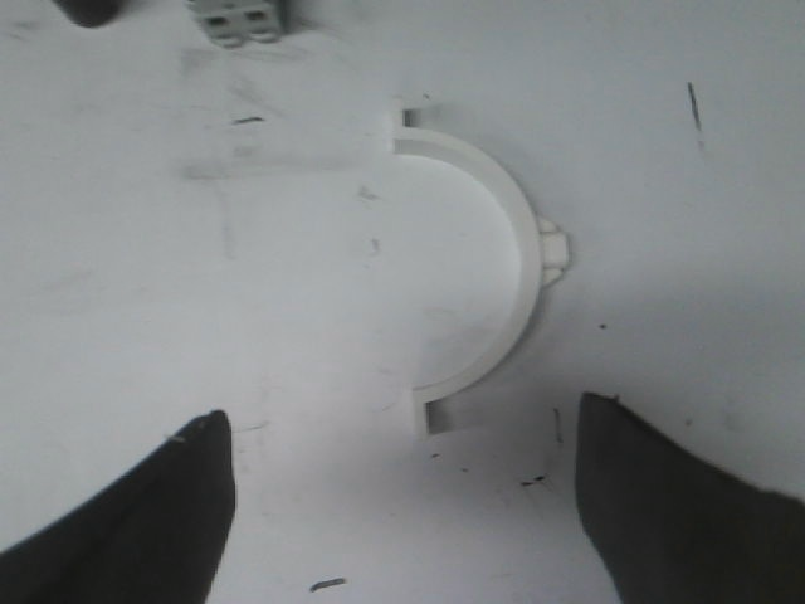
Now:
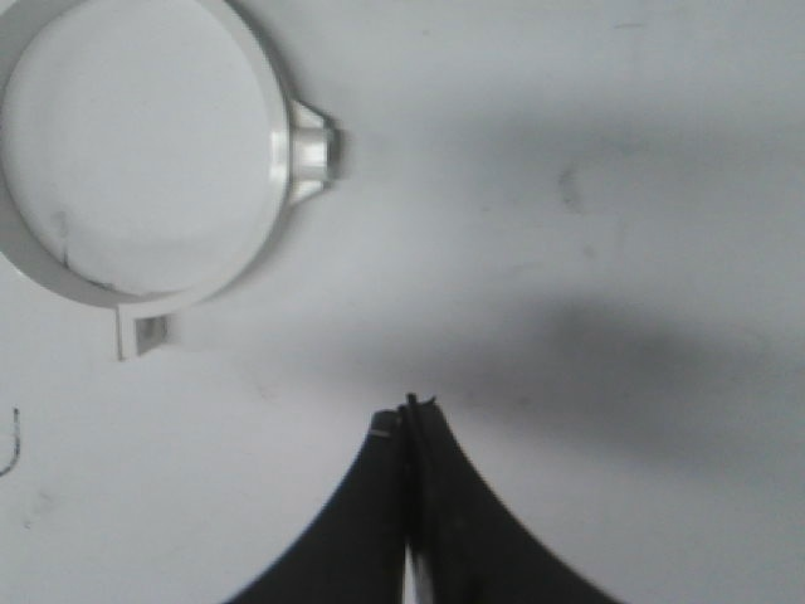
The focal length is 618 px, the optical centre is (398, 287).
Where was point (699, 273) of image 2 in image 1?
[0, 407]
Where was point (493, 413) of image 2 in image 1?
out of view
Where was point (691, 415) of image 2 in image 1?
[21, 523]
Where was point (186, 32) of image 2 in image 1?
out of view
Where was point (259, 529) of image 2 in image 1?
out of view
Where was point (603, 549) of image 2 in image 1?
out of view
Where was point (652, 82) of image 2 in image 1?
out of view
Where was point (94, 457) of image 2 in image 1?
out of view
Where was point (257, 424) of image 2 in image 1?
out of view
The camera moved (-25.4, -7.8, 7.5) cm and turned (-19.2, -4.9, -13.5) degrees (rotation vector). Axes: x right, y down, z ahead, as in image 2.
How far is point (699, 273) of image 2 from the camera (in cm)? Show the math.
Match in image 1: (0, 407)
Lens distortion: small
Without the rotation = (0, 407) rotated by (19.2, 4.9, 13.5) degrees = (73, 112)
Parallax in x = 73 - 699 = -626 px
Pixels from centre = 73 - 398 = -325 px
Depth = (focal length * move right - pixels from centre * move ahead) / parallax = (618 * (-25.4) - (-325) * 7.5) / (-626) = (-15697.2 - (-2437.5)) / (-626) = -13259.7 / (-626) = 21.2 cm
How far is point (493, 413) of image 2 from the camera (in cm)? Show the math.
Match in image 1: out of view, so can't triangulate
Depth ~ 23.2 cm
